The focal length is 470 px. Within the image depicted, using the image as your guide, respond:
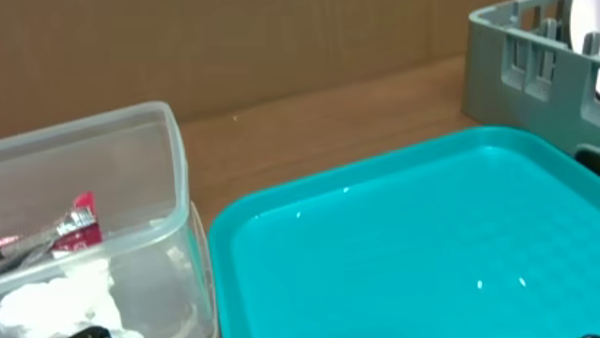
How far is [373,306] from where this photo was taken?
30.4 centimetres

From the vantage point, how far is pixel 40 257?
33.6cm

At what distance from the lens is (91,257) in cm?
23.6

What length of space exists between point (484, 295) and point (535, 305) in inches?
1.23

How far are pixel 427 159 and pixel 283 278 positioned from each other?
0.594 ft

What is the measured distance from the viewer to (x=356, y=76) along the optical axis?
634 millimetres

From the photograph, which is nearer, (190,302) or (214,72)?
(190,302)

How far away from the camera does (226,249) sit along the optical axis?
0.375 m

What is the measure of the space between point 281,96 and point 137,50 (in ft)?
0.584

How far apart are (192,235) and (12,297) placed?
0.089 meters

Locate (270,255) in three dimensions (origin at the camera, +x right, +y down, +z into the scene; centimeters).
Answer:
(-2.2, 6.7, 36.5)

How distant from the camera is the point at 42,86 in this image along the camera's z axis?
1.841ft

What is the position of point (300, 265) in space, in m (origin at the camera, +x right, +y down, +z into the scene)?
(0.001, 0.072, 0.349)

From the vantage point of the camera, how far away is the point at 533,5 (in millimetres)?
490

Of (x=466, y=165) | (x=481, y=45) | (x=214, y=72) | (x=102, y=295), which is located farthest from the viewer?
(x=214, y=72)

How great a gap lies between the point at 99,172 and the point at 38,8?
0.780ft

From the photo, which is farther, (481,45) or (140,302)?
(481,45)

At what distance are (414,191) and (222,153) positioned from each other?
226 mm

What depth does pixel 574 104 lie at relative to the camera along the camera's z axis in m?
0.365

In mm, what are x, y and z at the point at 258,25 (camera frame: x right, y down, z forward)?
(-48, -170, 577)

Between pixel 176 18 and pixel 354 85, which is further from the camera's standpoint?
pixel 354 85

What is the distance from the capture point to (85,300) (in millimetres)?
255

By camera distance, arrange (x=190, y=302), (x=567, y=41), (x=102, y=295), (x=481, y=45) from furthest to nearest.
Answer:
(x=567, y=41), (x=481, y=45), (x=190, y=302), (x=102, y=295)
